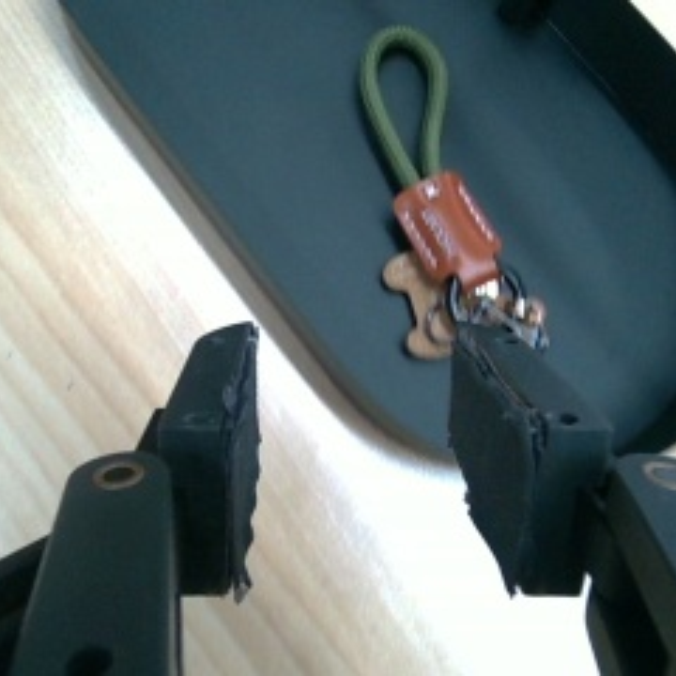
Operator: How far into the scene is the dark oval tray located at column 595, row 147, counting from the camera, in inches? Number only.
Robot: 8.8
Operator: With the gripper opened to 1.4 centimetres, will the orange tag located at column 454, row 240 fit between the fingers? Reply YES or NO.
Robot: NO
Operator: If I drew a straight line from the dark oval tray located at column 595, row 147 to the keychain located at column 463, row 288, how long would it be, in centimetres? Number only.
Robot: 7.9
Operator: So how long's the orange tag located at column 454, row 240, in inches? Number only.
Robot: 1.5
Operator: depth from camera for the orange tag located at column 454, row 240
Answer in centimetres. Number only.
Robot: 20.2
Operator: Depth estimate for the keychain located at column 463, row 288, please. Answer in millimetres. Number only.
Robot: 203
